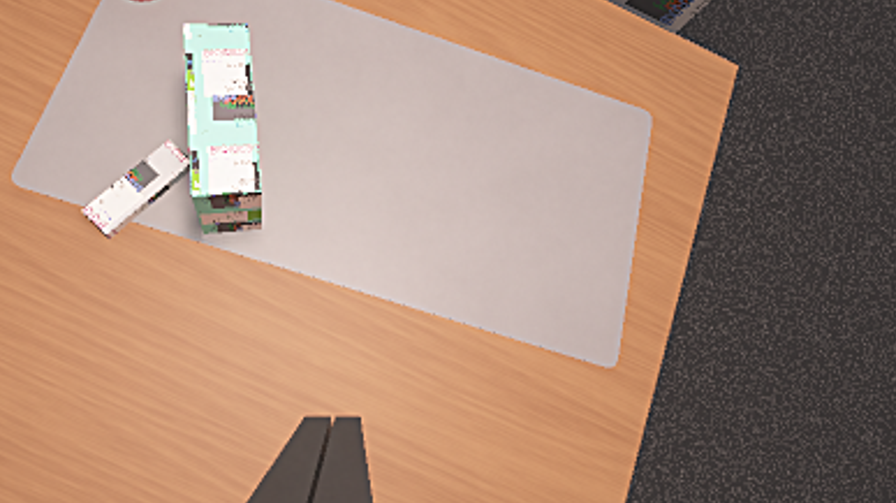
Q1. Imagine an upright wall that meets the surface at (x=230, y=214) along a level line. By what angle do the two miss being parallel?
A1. 0 deg

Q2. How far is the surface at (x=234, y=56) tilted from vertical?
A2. 90 deg

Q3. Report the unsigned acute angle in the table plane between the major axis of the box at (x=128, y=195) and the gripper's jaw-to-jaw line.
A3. 48 deg

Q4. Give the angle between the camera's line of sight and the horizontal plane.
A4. 70 deg

